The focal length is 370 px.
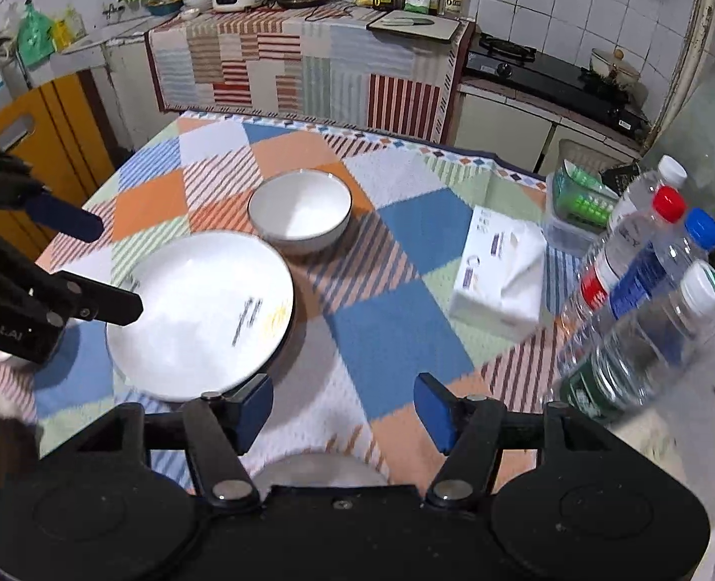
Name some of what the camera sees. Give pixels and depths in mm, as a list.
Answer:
- white tissue pack [497,272]: 362 mm
- green basket [583,201]: 382 mm
- white bowl [299,212]: 472 mm
- white plate [201,313]: 371 mm

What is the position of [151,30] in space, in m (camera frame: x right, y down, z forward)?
(-0.934, -1.215, 1.214)

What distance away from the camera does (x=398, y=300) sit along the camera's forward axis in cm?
41.2

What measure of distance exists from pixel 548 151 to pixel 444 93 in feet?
1.39

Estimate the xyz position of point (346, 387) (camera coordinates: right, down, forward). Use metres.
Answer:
(-0.010, 0.093, 0.351)

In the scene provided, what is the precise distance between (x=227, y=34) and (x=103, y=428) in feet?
5.21

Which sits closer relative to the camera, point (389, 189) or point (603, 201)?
point (603, 201)

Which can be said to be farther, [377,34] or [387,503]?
[377,34]

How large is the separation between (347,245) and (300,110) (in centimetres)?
117.0

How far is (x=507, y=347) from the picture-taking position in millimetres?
377

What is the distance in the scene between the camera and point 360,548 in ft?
0.15

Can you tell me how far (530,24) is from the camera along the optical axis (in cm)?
112.7

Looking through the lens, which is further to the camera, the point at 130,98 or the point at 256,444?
the point at 130,98

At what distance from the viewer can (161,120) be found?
1621mm

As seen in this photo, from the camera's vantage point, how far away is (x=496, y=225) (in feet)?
1.34

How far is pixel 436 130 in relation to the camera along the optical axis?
1.27 m

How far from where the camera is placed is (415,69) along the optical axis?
3.623ft

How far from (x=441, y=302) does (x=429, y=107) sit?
1053 mm
